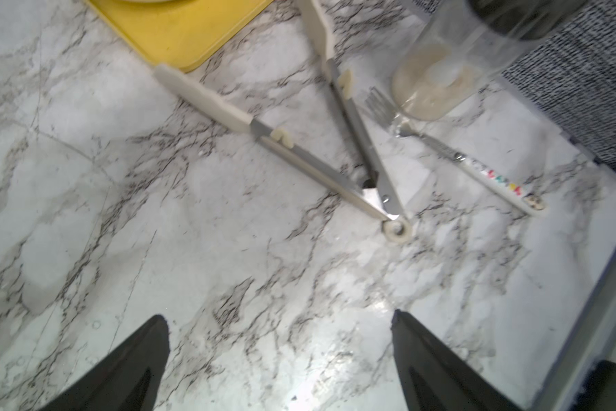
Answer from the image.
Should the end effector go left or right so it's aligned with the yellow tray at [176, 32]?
left

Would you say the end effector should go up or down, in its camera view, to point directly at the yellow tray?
up

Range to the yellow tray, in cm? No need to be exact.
around 23 cm

